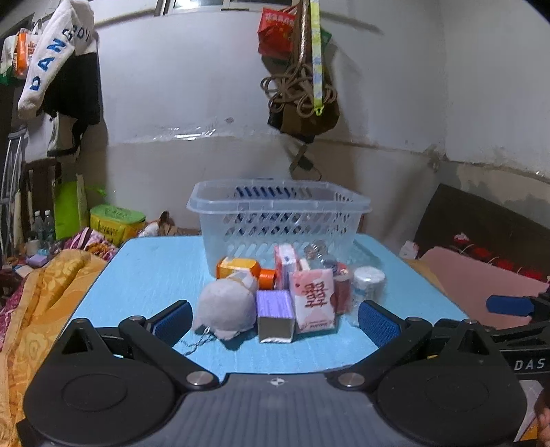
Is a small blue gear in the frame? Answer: No
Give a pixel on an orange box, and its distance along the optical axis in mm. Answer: x=237, y=267, 320 mm
